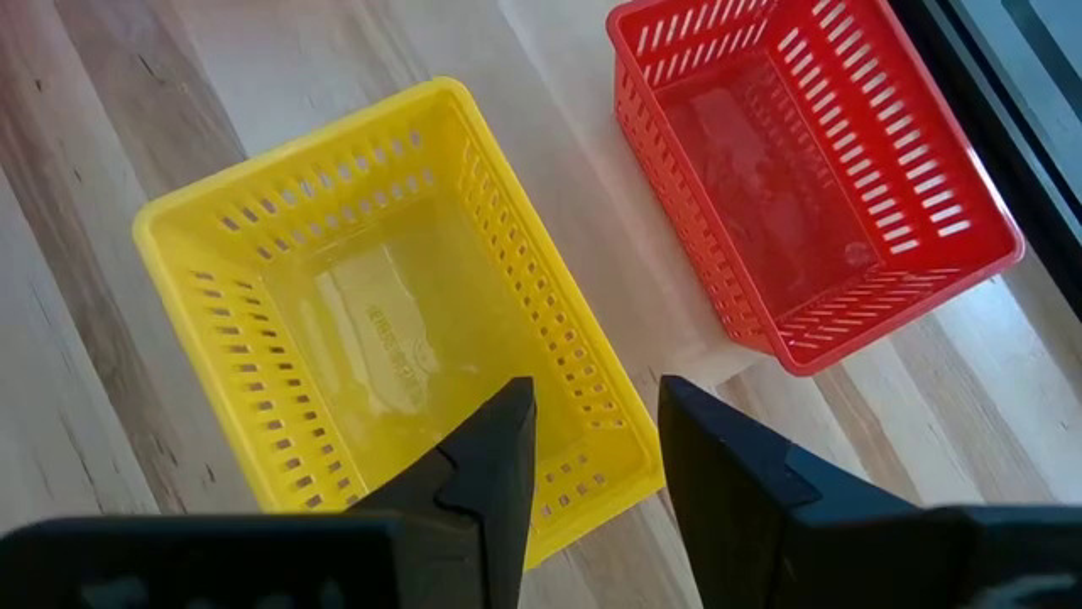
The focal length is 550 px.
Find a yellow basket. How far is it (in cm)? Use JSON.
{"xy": [366, 285], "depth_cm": 23.1}
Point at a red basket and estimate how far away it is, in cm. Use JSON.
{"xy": [824, 188], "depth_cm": 26.6}
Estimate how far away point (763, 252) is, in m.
0.258
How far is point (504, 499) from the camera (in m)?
0.067
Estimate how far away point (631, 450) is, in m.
0.183
